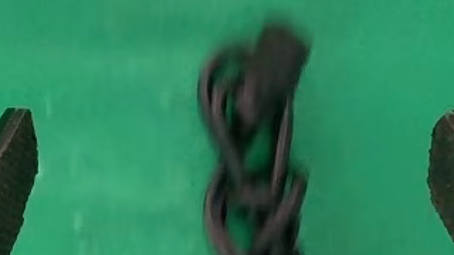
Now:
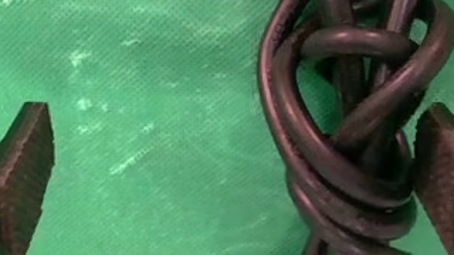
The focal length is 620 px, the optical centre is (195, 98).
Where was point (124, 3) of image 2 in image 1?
[122, 188]
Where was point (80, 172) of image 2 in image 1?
out of view
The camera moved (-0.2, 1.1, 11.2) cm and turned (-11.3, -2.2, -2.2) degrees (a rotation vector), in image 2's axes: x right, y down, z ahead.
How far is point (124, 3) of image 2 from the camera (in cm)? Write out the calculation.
In image 1: (122, 188)
Lens distortion: small
Corrected for the turn = (122, 188) rotated by (11.3, 2.2, 2.2) degrees = (146, 63)
Parallax in y = 63 − 3 = 60 px
Pixels from centre = 63 − 98 = -35 px
Depth = (focal length × move down − pixels from centre × move ahead) ÷ parallax = (620 × 1.1 − (-35) × 11.2) ÷ 60 = (682 − (-392)) ÷ 60 = 1074 ÷ 60 = 17.9 cm
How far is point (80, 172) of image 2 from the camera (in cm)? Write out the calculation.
In image 1: out of view, so can't triangulate
Depth by eye ≈ 19.9 cm
